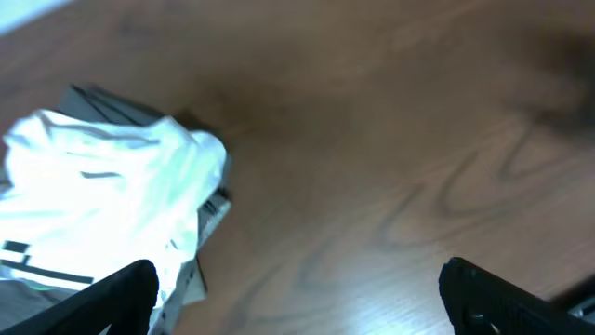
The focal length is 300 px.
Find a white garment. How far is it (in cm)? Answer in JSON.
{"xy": [114, 182], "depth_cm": 33.2}
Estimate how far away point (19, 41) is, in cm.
48.7
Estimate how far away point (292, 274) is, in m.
0.393
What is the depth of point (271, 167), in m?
0.421
